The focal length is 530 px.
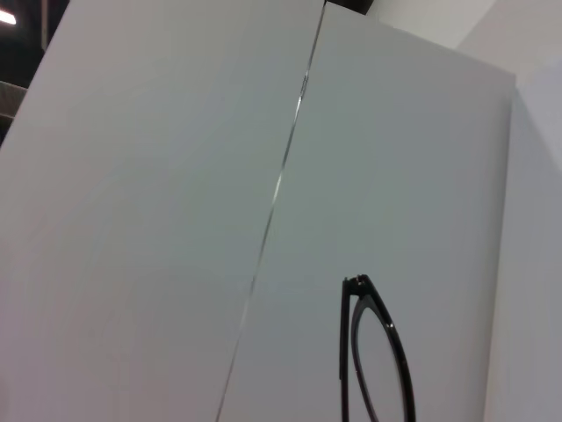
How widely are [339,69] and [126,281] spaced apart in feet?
1.42

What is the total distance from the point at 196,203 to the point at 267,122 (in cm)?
15.6

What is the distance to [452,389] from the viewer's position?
749 mm

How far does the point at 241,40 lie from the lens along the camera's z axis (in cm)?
77.3

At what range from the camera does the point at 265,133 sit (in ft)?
2.48

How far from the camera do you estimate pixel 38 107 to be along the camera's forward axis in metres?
0.68

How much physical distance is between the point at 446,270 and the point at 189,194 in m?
0.39

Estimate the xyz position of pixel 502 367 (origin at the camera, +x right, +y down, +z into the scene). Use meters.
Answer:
(0.295, 0.213, 0.735)

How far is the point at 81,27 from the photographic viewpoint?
2.358ft

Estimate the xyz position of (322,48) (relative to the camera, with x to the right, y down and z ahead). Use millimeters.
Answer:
(54, -246, 804)

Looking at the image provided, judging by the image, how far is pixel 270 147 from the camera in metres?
0.75

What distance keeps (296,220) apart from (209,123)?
0.18 metres

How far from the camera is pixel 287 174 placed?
0.75 m

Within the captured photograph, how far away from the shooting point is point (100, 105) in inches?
27.76

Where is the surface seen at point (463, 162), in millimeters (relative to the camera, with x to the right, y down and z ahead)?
(273, -77, 827)

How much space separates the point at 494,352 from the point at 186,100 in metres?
0.56

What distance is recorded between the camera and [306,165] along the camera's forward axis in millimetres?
760

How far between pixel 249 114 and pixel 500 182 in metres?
0.41
